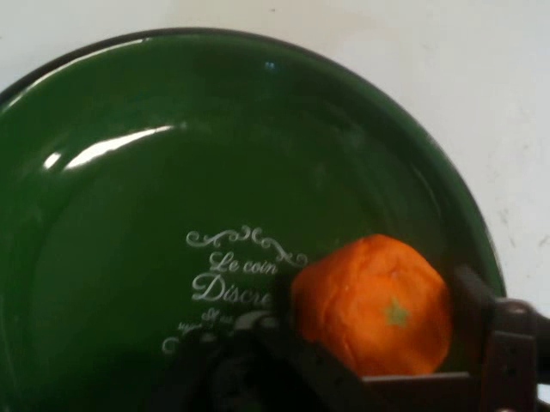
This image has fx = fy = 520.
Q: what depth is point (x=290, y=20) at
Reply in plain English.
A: Around 11.0 inches.
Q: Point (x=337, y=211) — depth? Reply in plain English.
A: About 9.4 inches from the camera.
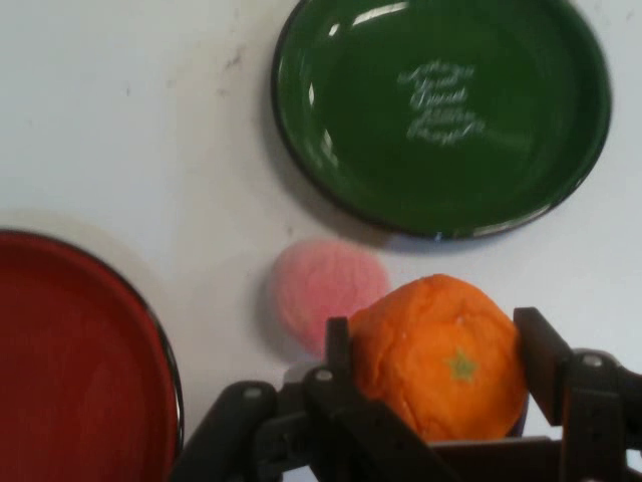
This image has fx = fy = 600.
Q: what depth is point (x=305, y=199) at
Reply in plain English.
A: Around 16.0 inches.
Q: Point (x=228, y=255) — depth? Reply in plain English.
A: About 15.5 inches from the camera.
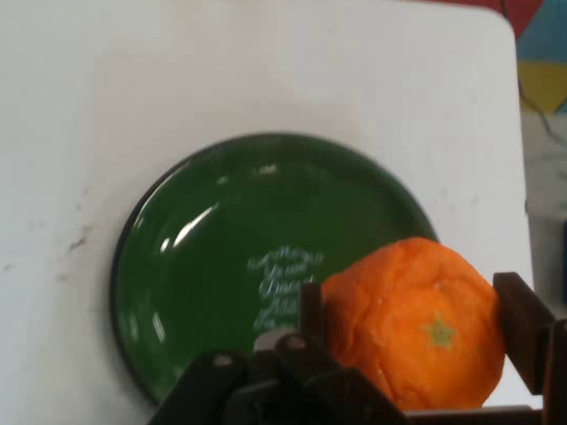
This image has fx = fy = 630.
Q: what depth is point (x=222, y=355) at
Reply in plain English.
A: Around 5.2 inches.
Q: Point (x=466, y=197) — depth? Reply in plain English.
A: About 19.0 inches from the camera.
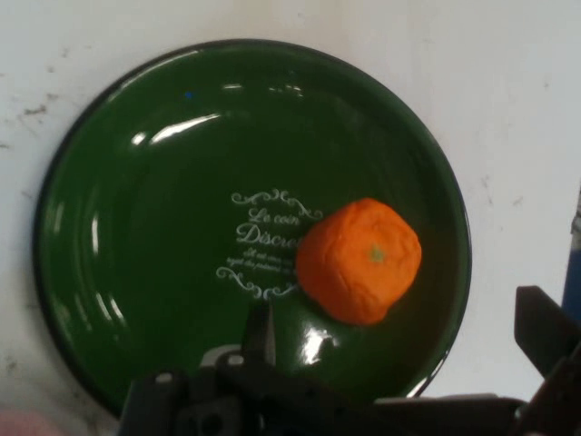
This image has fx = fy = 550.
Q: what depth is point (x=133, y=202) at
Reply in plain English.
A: Around 11.7 inches.
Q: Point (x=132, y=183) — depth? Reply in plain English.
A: About 11.7 inches from the camera.
